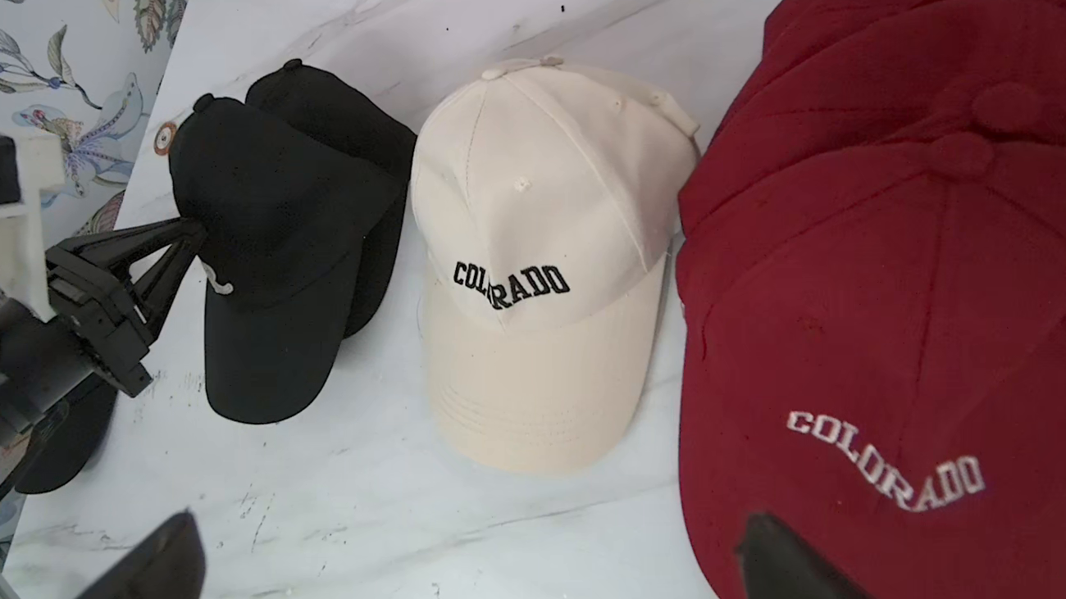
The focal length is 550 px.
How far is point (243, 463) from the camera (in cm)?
48.7
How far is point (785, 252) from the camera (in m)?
0.211
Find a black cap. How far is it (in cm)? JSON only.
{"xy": [287, 201], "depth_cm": 38.4}
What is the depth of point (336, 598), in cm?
41.0
